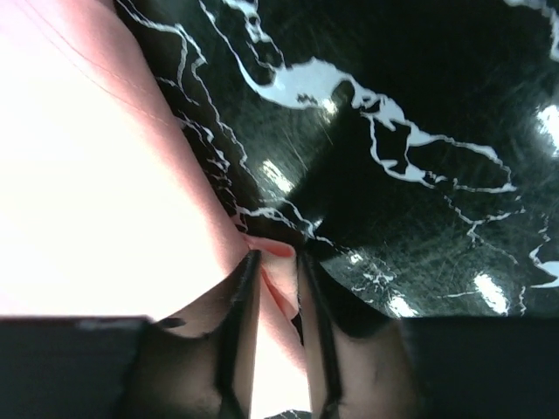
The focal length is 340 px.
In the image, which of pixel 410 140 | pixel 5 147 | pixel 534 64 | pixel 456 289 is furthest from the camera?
pixel 5 147

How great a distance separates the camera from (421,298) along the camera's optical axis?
137 millimetres

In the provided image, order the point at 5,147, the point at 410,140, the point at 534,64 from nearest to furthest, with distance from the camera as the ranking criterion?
the point at 534,64
the point at 410,140
the point at 5,147

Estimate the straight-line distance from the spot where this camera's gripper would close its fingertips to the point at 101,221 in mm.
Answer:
107

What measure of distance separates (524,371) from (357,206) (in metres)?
0.093

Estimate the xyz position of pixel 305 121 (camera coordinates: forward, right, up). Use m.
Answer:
(0.111, 0.007, 0.030)

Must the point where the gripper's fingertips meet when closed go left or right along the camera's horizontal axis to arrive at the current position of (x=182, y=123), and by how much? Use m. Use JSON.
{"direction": "left", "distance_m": 0.037}

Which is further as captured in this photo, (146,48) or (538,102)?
(146,48)

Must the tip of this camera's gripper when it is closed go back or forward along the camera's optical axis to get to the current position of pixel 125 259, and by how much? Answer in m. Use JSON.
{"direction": "forward", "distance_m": 0.056}

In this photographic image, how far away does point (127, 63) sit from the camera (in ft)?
0.390

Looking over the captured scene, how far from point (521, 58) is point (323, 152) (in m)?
0.058

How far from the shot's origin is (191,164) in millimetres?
139

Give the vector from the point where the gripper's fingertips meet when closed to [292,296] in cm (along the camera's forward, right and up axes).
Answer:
(1.8, 0.6, -2.1)

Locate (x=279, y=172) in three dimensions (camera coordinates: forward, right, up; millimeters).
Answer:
(128, -1, 15)

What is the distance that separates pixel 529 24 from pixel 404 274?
88 millimetres

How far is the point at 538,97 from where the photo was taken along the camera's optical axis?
81 mm

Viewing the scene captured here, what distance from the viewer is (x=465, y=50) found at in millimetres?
82

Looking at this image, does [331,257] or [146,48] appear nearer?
[146,48]

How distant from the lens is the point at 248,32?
10.1cm

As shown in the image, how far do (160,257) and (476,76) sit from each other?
6.59 inches

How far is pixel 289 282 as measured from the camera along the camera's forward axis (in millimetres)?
161

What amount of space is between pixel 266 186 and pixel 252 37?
2.11 inches

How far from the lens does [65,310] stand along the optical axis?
297mm

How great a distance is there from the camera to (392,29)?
86mm

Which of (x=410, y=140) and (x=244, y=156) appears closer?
(x=410, y=140)

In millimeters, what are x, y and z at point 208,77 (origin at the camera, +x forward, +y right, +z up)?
(116, -26, 46)

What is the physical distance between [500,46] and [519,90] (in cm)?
1.2
